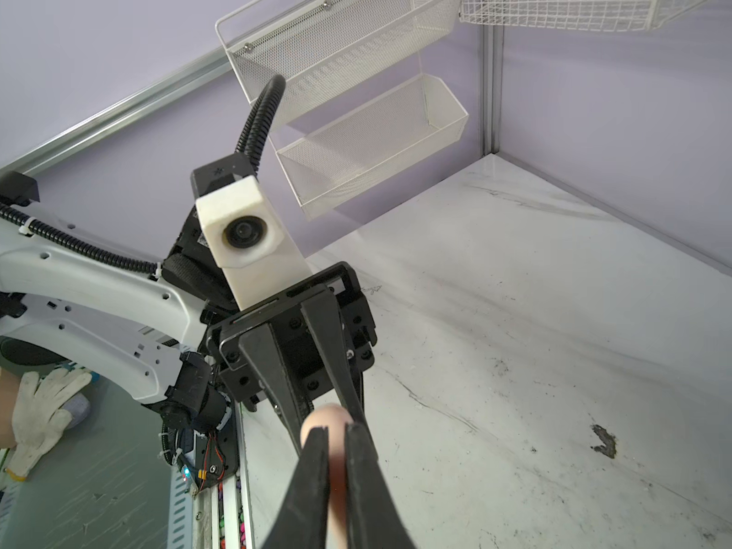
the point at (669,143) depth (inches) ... 19
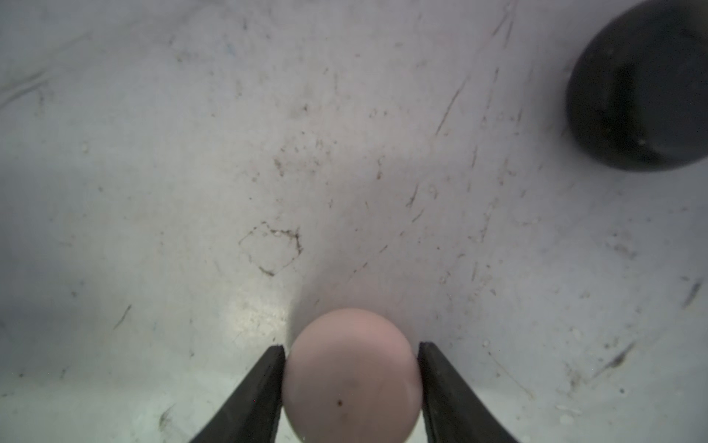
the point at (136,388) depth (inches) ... 4
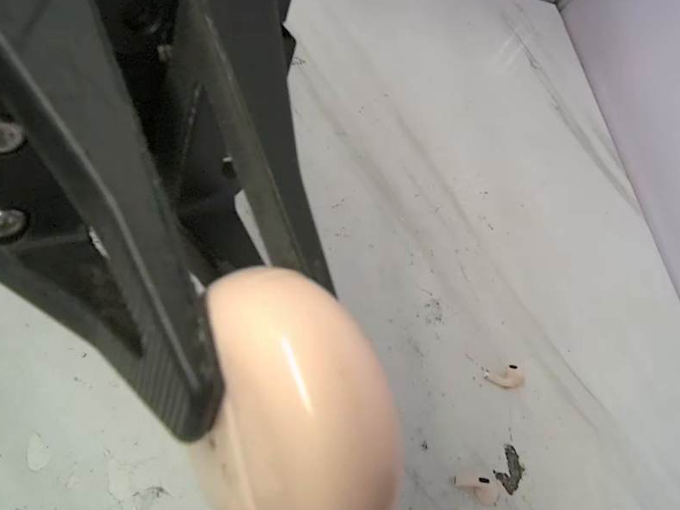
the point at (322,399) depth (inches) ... 3
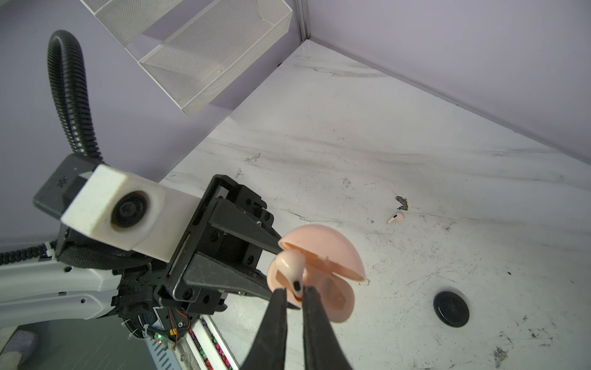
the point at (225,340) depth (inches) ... 16
